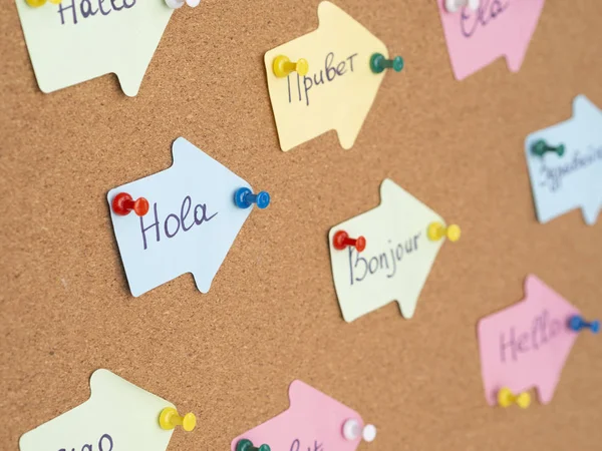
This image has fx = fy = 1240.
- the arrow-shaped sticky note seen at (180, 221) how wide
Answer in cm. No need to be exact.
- about 6 centimeters
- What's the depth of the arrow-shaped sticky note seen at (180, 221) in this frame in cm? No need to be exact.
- about 49 centimeters
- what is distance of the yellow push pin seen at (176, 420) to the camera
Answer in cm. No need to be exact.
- about 50 centimeters
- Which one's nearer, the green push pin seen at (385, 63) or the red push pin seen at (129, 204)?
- the red push pin
